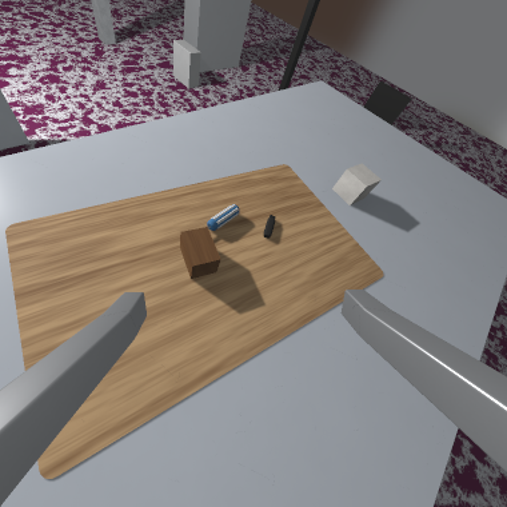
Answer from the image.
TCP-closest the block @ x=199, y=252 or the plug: The block.
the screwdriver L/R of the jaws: Left.
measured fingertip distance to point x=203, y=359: 200 mm.
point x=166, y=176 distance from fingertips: 380 mm.
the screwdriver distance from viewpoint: 384 mm.
